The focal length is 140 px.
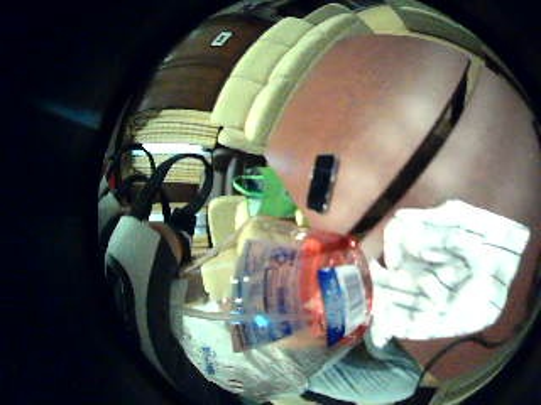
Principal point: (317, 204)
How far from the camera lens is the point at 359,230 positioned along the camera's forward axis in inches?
11.21

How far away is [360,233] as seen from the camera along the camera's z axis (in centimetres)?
28.1
